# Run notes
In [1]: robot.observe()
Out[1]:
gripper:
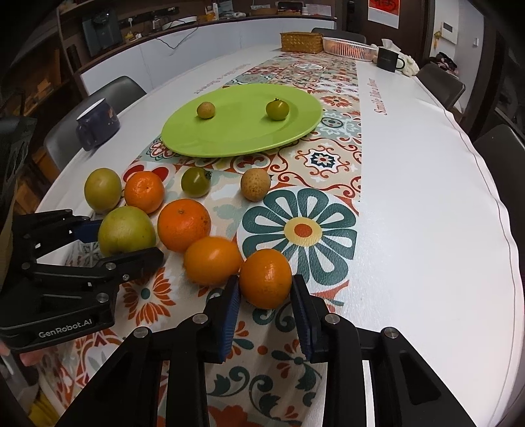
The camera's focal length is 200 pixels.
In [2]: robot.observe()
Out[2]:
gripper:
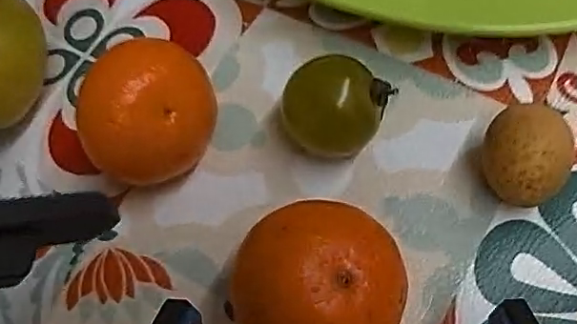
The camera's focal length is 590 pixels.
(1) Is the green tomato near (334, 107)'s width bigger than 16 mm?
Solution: Yep
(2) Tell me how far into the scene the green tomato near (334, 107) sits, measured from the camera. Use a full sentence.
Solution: Seen from the camera, the green tomato near (334, 107) lies at a depth of 154 mm.
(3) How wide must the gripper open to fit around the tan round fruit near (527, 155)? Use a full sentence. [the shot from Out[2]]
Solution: From the image, the width of the tan round fruit near (527, 155) is estimated at 25 mm.
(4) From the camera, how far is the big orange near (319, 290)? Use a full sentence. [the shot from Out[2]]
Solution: The distance between the lens and the big orange near (319, 290) is 121 mm.
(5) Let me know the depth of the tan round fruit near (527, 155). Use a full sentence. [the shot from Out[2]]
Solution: The range from the camera to the tan round fruit near (527, 155) is 144 mm.
